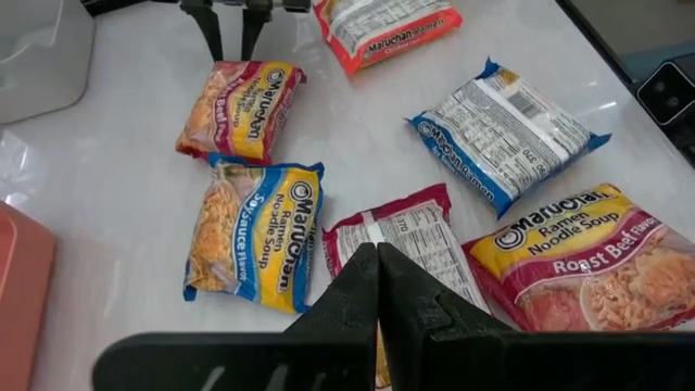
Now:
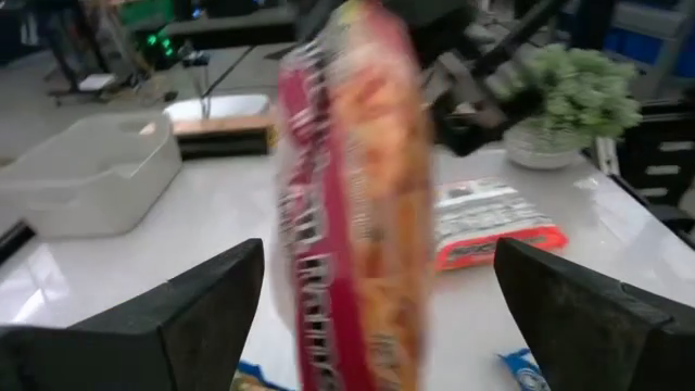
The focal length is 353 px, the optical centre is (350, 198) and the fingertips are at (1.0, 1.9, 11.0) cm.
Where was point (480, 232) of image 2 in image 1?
[389, 27]
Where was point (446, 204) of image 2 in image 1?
[359, 6]
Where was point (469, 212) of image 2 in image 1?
[379, 9]
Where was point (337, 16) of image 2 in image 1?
out of view
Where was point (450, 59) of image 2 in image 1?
out of view
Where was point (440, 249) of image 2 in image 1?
[357, 48]
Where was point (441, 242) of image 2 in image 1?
[358, 42]
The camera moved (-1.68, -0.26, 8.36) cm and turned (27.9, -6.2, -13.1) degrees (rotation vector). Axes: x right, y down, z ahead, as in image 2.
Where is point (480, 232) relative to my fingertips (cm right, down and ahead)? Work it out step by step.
In image 1: (389, 27)
Lens distortion: small
Without the rotation = (389, 27) rotated by (-27.9, 6.2, 13.1) degrees = (439, 224)
Parallax in x = 439 - 480 = -41 px
Pixels from centre = 439 - 350 = 89 px
Depth = (focal length * move right - pixels from centre * move ahead) / parallax = (353 * (-1.68) - 89 * 8.36) / (-41) = (-593.04 - 744.04) / (-41) = -1337.08 / (-41) = 32.6 cm
Right of the camera = (x - centre x) * depth / focal length = (480 - 350) * 32.6 / 353 = 12.0 cm
Down from the camera = (y - centre y) * depth / focal length = (232 - 198) * 32.6 / 353 = 3.1 cm
Offset = (right, down, depth) - fingertips = (12.0, 3.1, 32.6) - (1.0, 1.9, 11.0) = (11.0, 1.2, 21.6) cm
If I closed now, would that point be between the fingertips? no
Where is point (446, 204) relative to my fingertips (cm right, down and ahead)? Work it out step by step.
In image 1: (359, 6)
Lens distortion: small
Without the rotation = (359, 6) rotated by (-27.9, 6.2, 13.1) degrees = (415, 202)
Parallax in x = 415 - 446 = -31 px
Pixels from centre = 415 - 350 = 65 px
Depth = (focal length * move right - pixels from centre * move ahead) / parallax = (353 * (-1.68) - 65 * 8.36) / (-31) = (-593.04 - 543.4) / (-31) = -1136.44 / (-31) = 36.7 cm
Right of the camera = (x - centre x) * depth / focal length = (446 - 350) * 36.7 / 353 = 10.0 cm
Down from the camera = (y - centre y) * depth / focal length = (204 - 198) * 36.7 / 353 = 0.6 cm
Offset = (right, down, depth) - fingertips = (10.0, 0.6, 36.7) - (1.0, 1.9, 11.0) = (9.0, -1.3, 25.7) cm
If I closed now, would that point be between the fingertips? no
